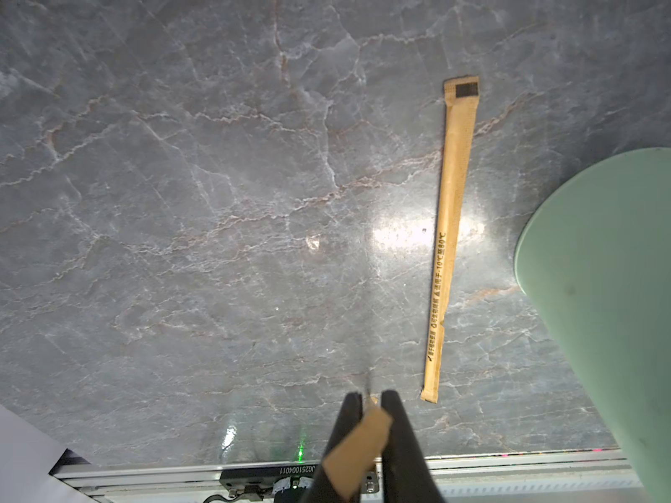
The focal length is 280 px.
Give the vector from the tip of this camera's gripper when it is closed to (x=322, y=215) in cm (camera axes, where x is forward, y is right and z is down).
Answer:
(6.5, -1.7, -6.8)

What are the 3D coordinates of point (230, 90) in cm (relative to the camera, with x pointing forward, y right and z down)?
(13.0, -4.5, -6.7)

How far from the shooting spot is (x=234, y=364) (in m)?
0.247

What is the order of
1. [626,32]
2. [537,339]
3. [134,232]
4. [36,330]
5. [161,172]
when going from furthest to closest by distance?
[36,330], [537,339], [134,232], [161,172], [626,32]

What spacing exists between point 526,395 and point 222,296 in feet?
0.900

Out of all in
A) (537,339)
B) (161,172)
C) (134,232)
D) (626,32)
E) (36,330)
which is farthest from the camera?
(36,330)

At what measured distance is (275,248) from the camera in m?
0.176

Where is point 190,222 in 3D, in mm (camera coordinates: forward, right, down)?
(171, -81, -16)

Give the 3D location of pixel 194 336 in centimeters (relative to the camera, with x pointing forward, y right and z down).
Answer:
(22.9, -10.5, 6.0)

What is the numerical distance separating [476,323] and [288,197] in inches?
6.11

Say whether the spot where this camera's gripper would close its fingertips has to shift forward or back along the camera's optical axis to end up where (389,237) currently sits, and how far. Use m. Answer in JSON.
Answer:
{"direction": "forward", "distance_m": 0.068}

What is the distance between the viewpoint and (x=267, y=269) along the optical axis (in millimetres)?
185

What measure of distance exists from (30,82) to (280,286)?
0.471ft

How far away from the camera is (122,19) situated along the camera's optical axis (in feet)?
0.394

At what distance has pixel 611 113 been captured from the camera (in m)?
0.116

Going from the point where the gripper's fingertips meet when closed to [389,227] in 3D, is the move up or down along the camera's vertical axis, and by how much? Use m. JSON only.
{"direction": "up", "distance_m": 0.062}

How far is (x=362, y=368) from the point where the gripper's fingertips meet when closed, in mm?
149

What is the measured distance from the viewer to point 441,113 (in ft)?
0.409

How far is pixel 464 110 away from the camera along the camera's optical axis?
0.118 meters

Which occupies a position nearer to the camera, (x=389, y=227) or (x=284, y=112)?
(x=284, y=112)

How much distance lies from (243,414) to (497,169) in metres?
0.301

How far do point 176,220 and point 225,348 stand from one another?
0.359ft

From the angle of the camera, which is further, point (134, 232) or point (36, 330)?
point (36, 330)

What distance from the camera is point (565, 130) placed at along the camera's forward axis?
0.122 metres

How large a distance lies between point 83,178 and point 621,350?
0.832 feet

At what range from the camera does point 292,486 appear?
36.1cm

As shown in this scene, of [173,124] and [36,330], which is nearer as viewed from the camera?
[173,124]
